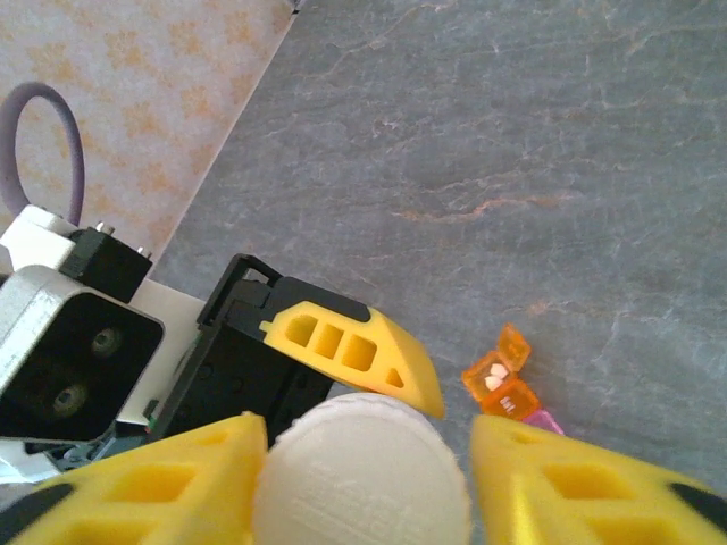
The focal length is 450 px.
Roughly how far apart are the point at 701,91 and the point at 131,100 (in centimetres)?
70.0

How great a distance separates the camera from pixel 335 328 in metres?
0.152

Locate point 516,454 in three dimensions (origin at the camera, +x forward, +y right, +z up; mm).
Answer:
(72, 24, -30)

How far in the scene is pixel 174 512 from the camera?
0.187 feet

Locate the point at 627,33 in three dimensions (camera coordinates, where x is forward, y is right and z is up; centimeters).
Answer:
(41.3, 24.4, 22.1)

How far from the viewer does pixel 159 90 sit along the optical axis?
67.8 cm

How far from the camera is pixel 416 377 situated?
13.8cm

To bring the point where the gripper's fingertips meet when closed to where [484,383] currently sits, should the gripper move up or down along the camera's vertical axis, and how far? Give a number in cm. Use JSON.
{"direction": "down", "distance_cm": 6.1}

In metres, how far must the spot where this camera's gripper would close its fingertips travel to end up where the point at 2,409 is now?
0.090

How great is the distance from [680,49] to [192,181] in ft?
2.289

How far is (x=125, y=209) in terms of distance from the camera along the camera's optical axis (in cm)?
70.6

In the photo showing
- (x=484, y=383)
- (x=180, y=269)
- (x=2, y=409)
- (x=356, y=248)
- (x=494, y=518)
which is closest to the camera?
(x=494, y=518)

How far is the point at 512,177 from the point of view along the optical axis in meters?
0.429

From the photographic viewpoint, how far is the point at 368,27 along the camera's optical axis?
0.604 meters

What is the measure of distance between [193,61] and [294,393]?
683mm

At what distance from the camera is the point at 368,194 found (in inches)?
20.29

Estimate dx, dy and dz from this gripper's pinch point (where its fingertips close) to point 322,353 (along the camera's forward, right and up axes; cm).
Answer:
(5.6, -1.6, 0.7)

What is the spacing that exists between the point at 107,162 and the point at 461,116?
0.526 m

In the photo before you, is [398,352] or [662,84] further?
[662,84]

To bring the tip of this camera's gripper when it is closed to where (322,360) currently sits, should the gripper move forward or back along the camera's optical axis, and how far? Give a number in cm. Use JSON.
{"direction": "forward", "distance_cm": 5.3}

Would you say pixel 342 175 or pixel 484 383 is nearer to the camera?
pixel 484 383

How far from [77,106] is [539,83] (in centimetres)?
59.9

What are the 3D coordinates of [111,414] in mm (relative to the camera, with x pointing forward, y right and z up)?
(133, -77, -44)

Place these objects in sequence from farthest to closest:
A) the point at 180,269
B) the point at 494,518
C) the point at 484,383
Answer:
the point at 180,269 → the point at 484,383 → the point at 494,518

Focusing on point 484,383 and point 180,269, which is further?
point 180,269

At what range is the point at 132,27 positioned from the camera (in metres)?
0.622

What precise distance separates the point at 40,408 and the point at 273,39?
0.800m
